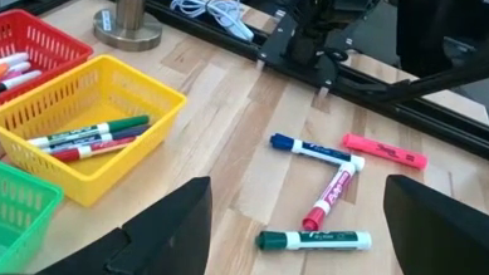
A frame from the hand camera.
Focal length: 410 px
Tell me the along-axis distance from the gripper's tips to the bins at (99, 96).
0.348 metres.
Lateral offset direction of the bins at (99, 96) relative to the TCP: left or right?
The answer is left.
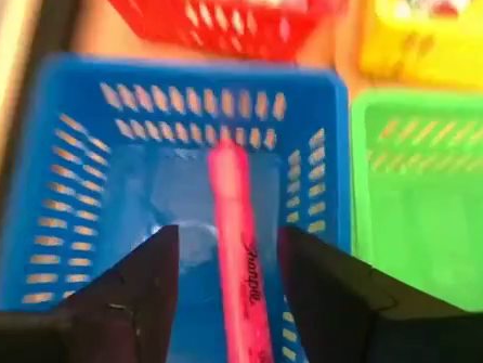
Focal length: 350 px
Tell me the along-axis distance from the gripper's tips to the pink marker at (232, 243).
0.037 metres.
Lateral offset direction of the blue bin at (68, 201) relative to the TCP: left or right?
The answer is left.
